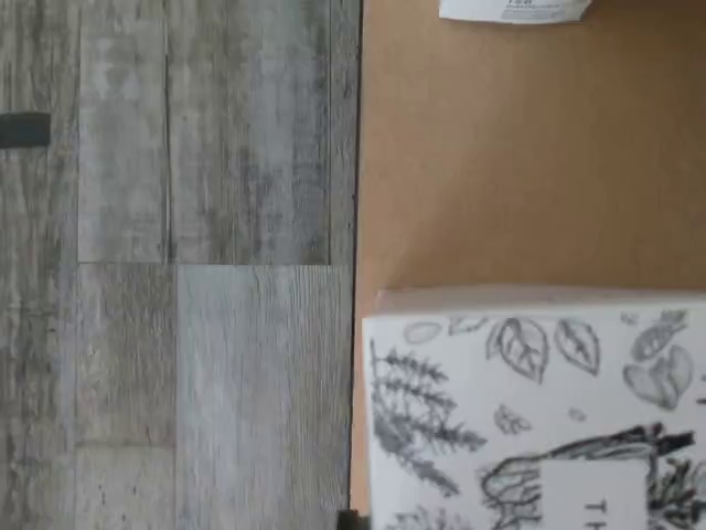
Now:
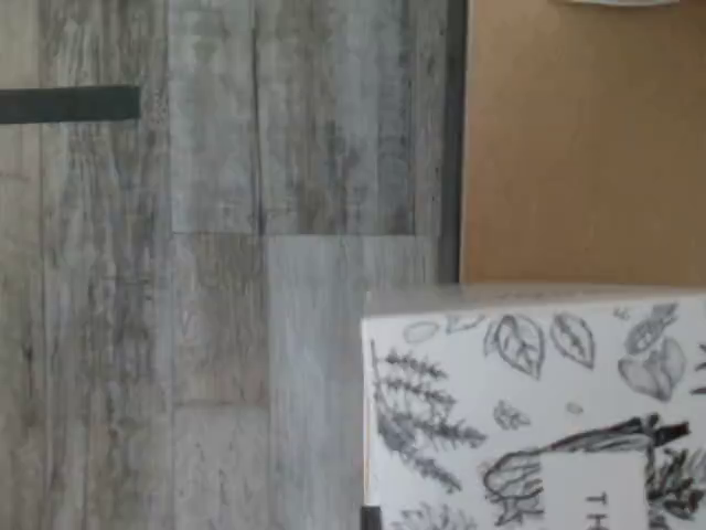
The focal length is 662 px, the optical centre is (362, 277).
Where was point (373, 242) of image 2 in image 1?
[287, 271]
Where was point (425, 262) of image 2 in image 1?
[342, 293]
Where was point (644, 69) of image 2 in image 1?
[542, 87]
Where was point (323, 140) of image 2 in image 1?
[236, 167]
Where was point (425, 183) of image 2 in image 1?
[341, 211]
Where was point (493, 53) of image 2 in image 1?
[385, 72]
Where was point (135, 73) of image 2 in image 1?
[46, 100]
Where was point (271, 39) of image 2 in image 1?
[185, 64]
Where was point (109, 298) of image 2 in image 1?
[13, 330]
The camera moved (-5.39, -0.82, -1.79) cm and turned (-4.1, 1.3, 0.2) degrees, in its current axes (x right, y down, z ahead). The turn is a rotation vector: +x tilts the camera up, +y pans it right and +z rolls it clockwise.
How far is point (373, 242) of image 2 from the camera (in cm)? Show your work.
Same point in image 1: (287, 271)
Lens distortion: small
Without the rotation = (287, 271) rotated by (4.1, -1.3, -0.2) degrees = (271, 224)
Shift in x = 271 - 373 = -102 px
Pixels from centre = 271 - 362 = -91 px
Depth = (focal length * move right - pixels from centre * move ahead) / shift = (662 * (-5.39) - (-91) * (-1.79)) / (-102) = (-3568.18 - 162.89) / (-102) = -3731.07 / (-102) = 36.6 cm
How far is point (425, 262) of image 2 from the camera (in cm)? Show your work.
Same point in image 1: (342, 293)
Lens distortion: small
Without the rotation = (342, 293) rotated by (4.1, -1.3, -0.2) degrees = (327, 246)
Shift in x = 327 - 425 = -98 px
Pixels from centre = 327 - 362 = -35 px
Depth = (focal length * move right - pixels from centre * move ahead) / shift = (662 * (-5.39) - (-35) * (-1.79)) / (-98) = (-3568.18 - 62.65) / (-98) = -3630.83 / (-98) = 37.0 cm
